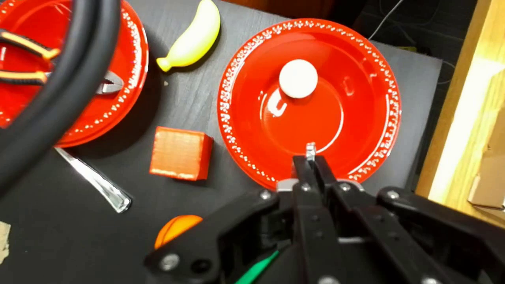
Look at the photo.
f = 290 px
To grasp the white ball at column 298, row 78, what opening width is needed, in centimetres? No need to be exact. 4 centimetres.
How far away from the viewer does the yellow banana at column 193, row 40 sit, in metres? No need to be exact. 0.32 metres.
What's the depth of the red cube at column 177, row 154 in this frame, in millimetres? 282 millimetres.
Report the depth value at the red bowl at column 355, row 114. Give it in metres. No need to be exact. 0.31 metres.
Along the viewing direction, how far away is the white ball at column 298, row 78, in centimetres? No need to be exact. 31 centimetres.
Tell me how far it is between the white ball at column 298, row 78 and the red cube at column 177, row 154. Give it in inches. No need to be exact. 6 inches.
